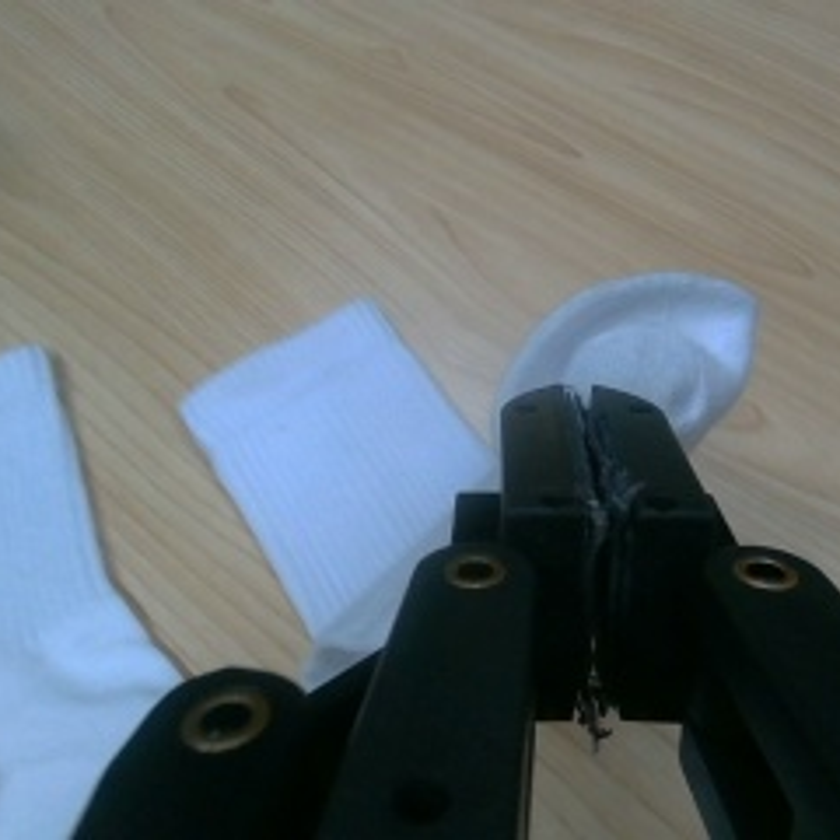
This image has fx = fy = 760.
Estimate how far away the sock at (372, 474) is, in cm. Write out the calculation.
True size ≈ 6.8 cm
Edge pixels: (258, 533), (463, 427)
Apparent size = √((463 - 258)² + (533 - 427)²) = 231 px
Distance from the camera = focal length · true size / apparent size = 760 · 6.8 / 231 = 22.4 cm
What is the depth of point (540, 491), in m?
0.082
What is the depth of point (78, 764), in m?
0.188
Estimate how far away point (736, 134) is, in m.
0.301
